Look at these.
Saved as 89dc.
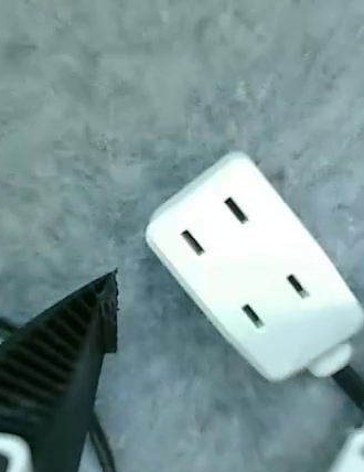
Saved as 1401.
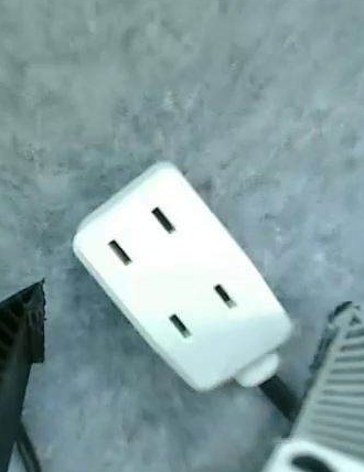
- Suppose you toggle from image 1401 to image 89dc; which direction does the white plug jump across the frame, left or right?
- right
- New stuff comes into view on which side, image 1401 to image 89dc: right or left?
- left
